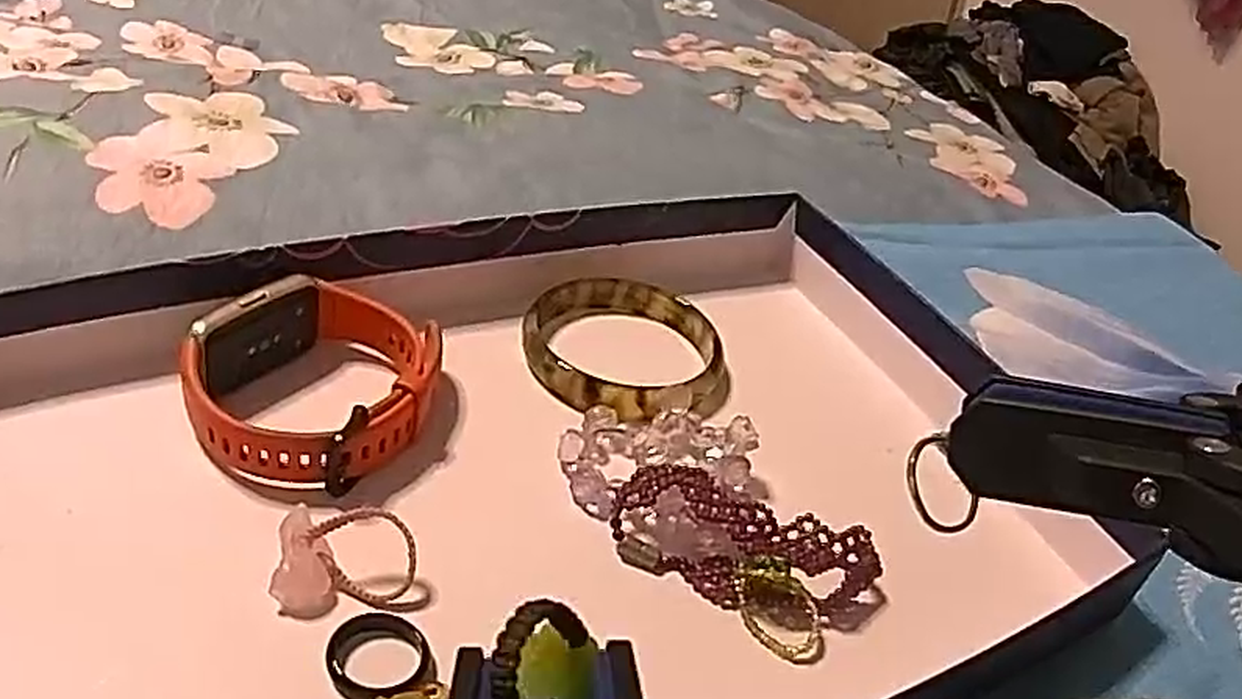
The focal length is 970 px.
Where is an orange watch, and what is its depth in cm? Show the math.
Position in the image: (297, 313)
Edge pixels: (183, 345), (422, 425)
Size in pixels = √((422 - 183)² + (425 - 345)²) = 252 px
Real size ≈ 6.7 cm
Distance = focal length · real size / size in pixels = 970 · 6.7 / 252 = 25.8 cm
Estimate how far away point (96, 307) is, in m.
0.25
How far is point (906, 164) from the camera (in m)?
0.69
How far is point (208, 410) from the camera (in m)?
0.23
